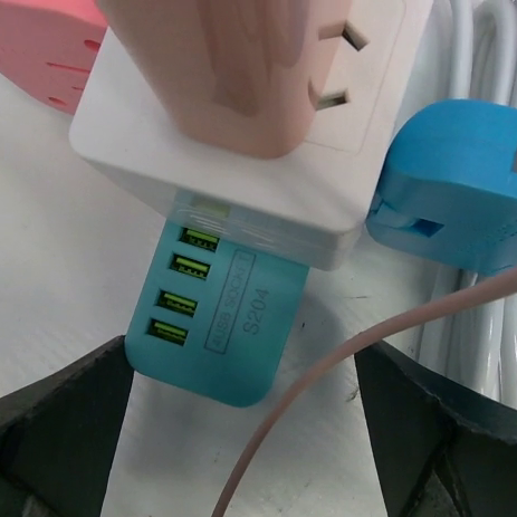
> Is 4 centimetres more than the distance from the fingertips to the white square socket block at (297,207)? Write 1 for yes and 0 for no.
0
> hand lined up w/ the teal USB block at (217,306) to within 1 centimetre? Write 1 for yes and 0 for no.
0
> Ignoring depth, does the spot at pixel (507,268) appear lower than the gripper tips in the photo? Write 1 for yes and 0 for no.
0.
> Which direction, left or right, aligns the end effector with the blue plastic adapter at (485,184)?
Right.
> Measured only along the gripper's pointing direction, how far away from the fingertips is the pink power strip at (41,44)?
4 centimetres.
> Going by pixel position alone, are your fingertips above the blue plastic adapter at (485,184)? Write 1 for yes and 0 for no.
0.
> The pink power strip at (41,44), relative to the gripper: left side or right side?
Left.
